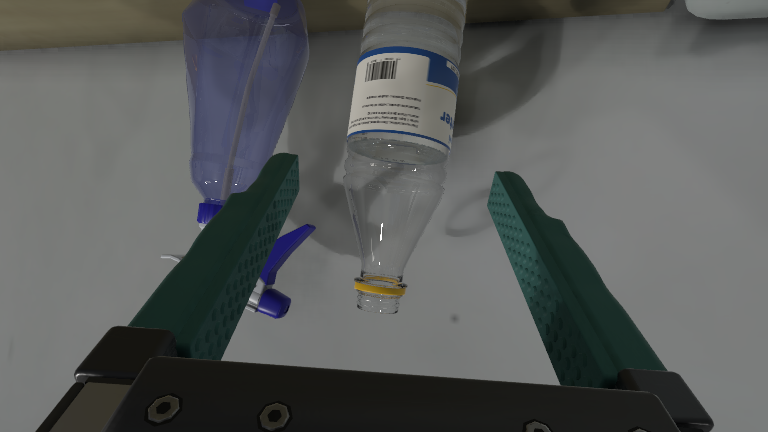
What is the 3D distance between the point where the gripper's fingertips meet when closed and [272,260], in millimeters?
135

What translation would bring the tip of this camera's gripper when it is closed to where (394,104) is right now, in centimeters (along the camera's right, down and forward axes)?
(0.1, -4.6, 5.0)

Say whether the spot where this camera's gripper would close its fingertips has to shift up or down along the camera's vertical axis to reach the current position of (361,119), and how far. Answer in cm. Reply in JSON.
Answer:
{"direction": "up", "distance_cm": 4.0}

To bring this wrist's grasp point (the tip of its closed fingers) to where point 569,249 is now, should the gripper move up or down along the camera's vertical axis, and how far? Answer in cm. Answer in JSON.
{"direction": "down", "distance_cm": 2.5}

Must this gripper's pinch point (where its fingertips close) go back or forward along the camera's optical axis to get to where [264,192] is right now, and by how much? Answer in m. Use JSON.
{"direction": "back", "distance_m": 0.037}

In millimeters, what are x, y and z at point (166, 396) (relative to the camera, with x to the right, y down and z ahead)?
(-31, 25, 56)

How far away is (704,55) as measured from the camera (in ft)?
0.82

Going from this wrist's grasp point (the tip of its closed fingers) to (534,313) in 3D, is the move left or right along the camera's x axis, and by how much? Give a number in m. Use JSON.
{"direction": "right", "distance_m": 0.038}

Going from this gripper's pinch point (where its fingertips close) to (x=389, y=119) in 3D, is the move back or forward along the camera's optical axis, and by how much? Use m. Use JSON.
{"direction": "forward", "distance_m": 0.050}

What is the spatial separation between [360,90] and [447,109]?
0.05 meters

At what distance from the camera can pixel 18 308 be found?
1.391 feet

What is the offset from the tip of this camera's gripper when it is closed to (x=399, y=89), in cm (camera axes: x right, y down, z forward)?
(0.4, -5.5, 5.0)

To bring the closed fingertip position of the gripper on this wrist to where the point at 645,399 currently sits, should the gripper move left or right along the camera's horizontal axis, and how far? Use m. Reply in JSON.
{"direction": "right", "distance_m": 0.036}

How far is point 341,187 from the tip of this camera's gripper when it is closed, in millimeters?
156

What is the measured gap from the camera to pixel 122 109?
407 mm

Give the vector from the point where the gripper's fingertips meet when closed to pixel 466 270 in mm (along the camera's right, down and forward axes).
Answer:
(54, 54, 113)

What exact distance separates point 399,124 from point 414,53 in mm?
41

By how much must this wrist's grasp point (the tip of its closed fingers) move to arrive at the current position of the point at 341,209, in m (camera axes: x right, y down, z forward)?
(-0.039, 0.010, 0.149)

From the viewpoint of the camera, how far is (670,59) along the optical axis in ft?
0.83

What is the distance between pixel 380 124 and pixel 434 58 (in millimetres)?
49
